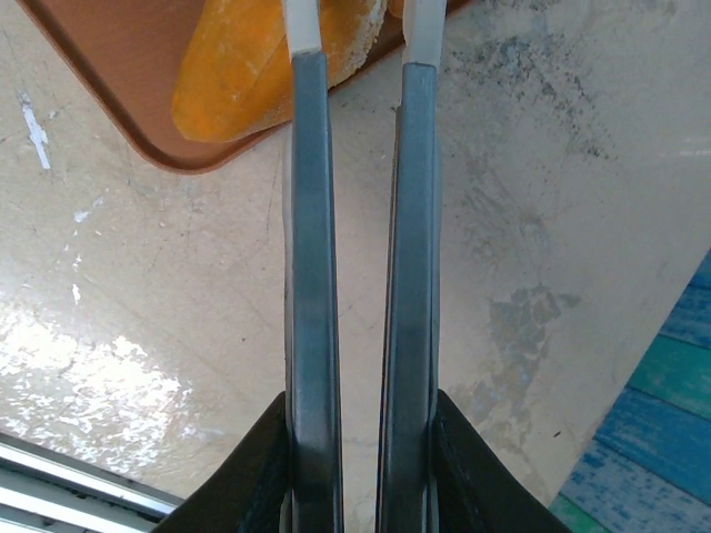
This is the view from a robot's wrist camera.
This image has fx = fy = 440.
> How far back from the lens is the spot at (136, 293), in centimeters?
26.2 centimeters or so.
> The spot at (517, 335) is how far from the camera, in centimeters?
Depth: 40.7 centimeters.
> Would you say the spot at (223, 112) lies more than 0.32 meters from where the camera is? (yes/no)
no
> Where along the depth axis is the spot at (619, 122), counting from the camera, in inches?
That's 16.1 inches.
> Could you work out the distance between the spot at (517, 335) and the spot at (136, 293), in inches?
Roughly 12.7 inches.
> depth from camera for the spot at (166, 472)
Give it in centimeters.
Looks like 29.0 centimeters.
